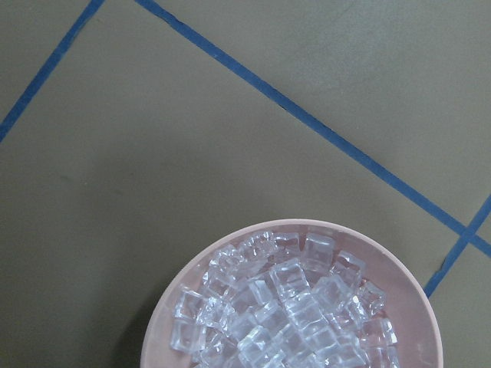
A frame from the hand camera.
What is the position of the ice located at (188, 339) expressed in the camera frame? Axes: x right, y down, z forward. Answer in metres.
-0.045, 0.122, 0.277

